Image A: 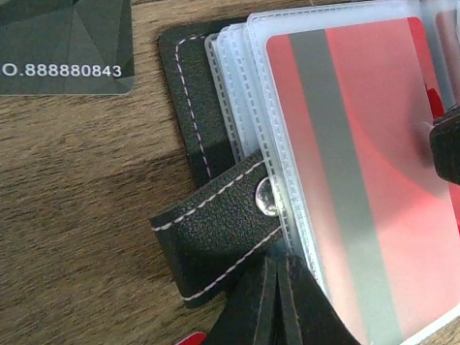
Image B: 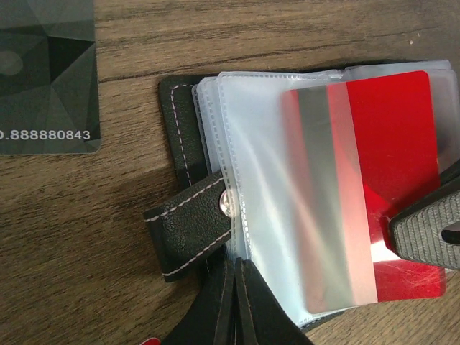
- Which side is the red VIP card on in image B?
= right
